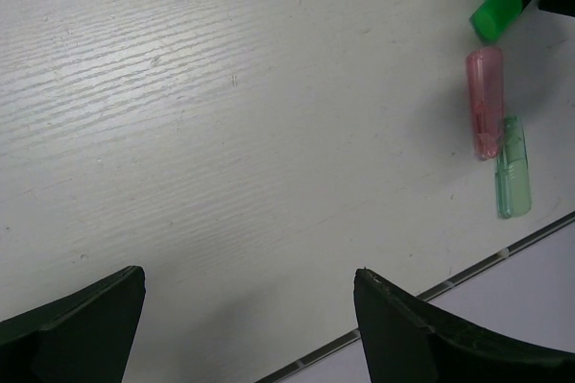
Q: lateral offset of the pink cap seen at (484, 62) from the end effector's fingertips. 17.6 cm to the right.
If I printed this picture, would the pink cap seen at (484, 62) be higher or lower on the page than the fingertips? Higher.
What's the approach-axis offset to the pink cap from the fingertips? Approximately 20.4 cm.
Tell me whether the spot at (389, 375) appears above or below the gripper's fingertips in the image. Below.
